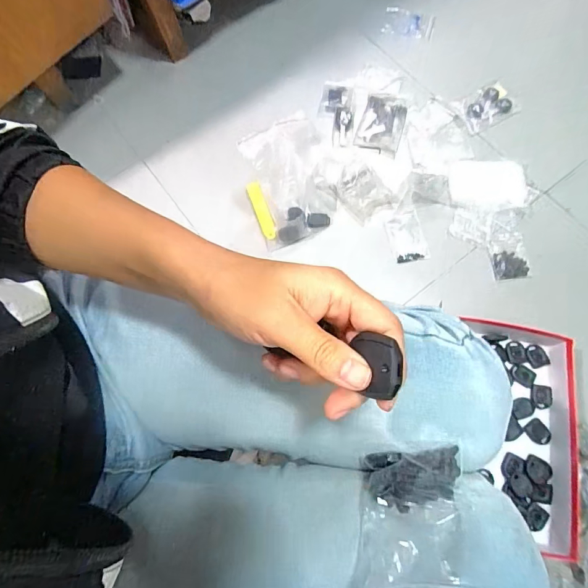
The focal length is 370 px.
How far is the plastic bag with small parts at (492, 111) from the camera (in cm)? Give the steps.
Edge pixels: (462, 120), (509, 94)
Physical span ≈ 11.2 cm
Span in pixels = √((509 - 462)² + (120 - 94)²) = 54 px
Distance from the camera = focal length × physical span / span in pixels = 370 × 11.2 / 54 = 76.7 cm
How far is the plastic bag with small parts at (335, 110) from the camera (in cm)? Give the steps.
Edge pixels: (335, 83), (335, 146)
Physical span ≈ 13.4 cm
Span in pixels = 146 - 83 = 63 px
Distance from the camera = focal length × physical span / span in pixels = 370 × 13.4 / 63 = 78.7 cm
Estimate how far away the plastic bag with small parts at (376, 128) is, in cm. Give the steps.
Edge pixels: (389, 95), (373, 149)
Physical span ≈ 11.9 cm
Span in pixels = √((389 - 373)² + (149 - 95)²) = 56 px
Distance from the camera = focal length × physical span / span in pixels = 370 × 11.9 / 56 = 78.6 cm
